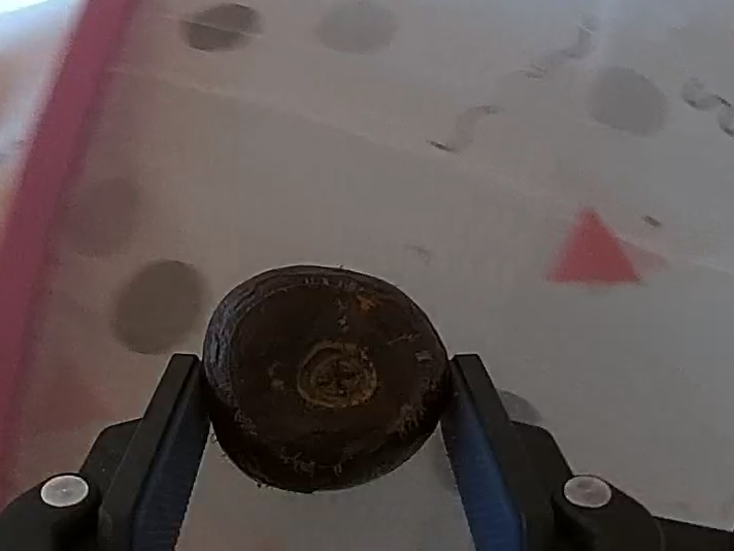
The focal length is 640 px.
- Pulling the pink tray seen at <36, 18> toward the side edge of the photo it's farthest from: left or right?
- Right
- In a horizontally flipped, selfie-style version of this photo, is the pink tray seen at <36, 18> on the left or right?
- Right
